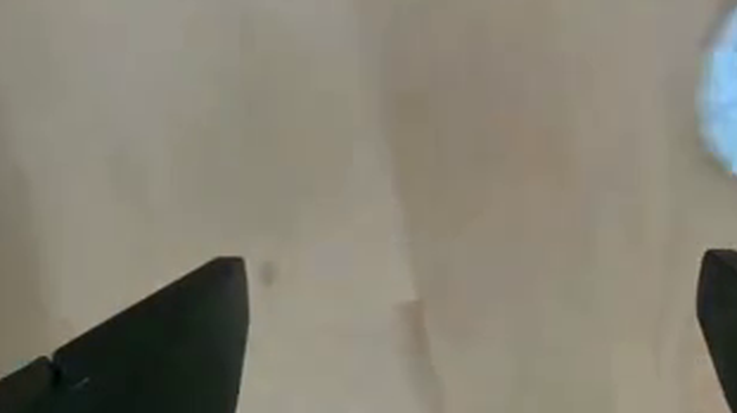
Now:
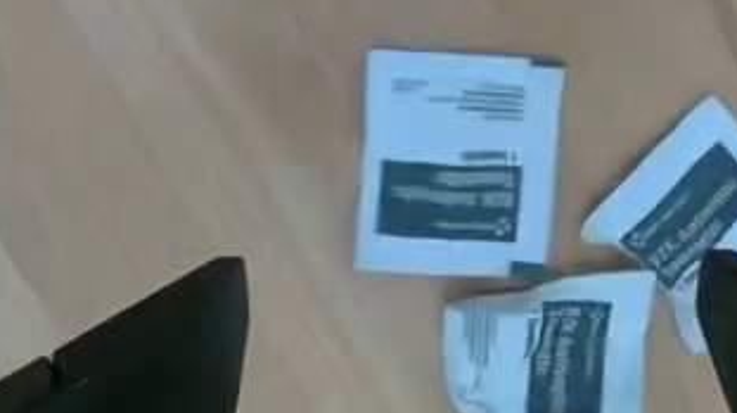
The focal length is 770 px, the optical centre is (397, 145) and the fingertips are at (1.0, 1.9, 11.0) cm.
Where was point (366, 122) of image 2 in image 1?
out of view
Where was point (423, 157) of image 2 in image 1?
out of view
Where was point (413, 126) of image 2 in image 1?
out of view
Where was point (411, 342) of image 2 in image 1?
[682, 40]
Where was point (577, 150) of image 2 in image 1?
out of view
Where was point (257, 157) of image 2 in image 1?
out of view
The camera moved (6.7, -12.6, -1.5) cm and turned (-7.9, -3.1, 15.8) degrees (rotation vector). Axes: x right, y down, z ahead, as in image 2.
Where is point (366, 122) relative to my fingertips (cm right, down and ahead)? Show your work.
Match in image 1: out of view, so can't triangulate
Depth ~ 18.7 cm
Right of the camera = (x - centre x) * depth / focal length = (366 - 397) * 18.7 / 770 = -0.8 cm
Down from the camera = (y - centre y) * depth / focal length = (122 - 145) * 18.7 / 770 = -0.6 cm
From the fingertips = (right, down, depth) - fingertips = (-0.8, -0.6, 18.7) - (1.0, 1.9, 11.0) = (-1.8, -2.5, 7.7) cm
Between the fingers? no
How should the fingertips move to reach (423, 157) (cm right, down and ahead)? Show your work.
Match in image 1: out of view, so can't triangulate
Depth ~ 18.9 cm
Right of the camera = (x - centre x) * depth / focal length = (423 - 397) * 18.9 / 770 = 0.6 cm
Down from the camera = (y - centre y) * depth / focal length = (157 - 145) * 18.9 / 770 = 0.3 cm
From the fingertips = (right, down, depth) - fingertips = (0.6, 0.3, 18.9) - (1.0, 1.9, 11.0) = (-0.4, -1.6, 7.9) cm
Between the fingers? no
